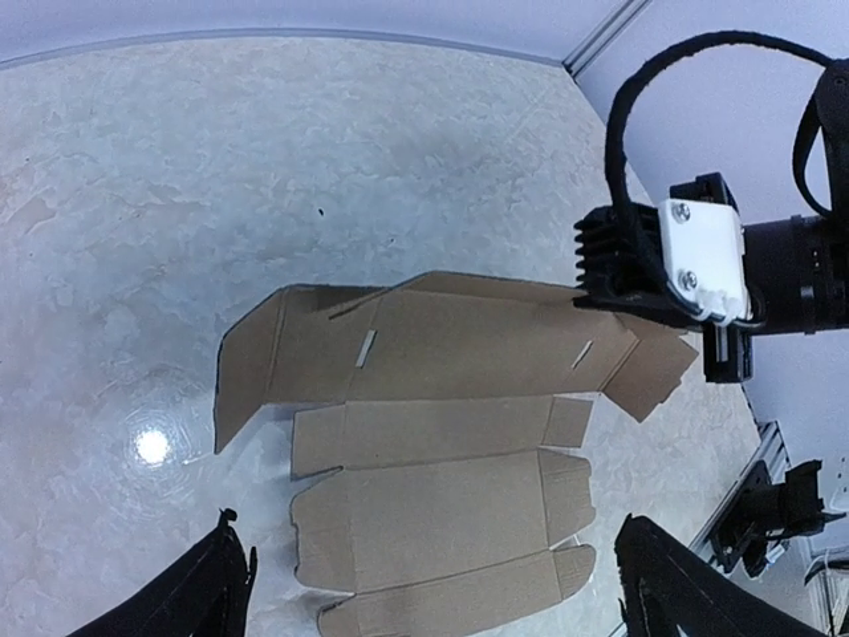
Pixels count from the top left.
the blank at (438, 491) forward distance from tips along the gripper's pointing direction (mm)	179
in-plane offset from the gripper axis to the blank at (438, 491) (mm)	right by 9 / down by 172
